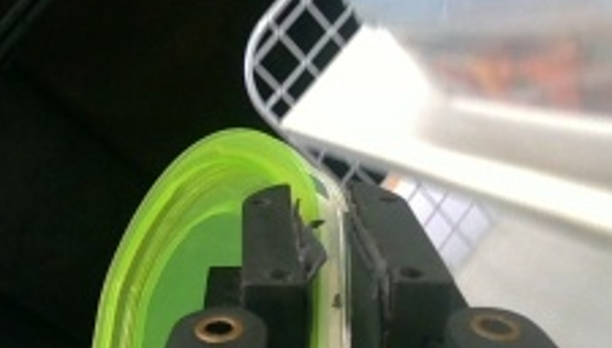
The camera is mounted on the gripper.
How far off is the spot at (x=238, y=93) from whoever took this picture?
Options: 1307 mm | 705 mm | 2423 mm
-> 1307 mm
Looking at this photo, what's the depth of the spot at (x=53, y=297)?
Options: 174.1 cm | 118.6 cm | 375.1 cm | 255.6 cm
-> 118.6 cm
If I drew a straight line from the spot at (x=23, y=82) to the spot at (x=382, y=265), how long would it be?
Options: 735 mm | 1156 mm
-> 1156 mm
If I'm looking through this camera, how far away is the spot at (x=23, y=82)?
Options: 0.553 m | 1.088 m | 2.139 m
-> 1.088 m
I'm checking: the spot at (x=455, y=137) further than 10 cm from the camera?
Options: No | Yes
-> Yes
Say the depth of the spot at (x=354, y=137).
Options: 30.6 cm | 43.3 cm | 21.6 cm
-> 30.6 cm
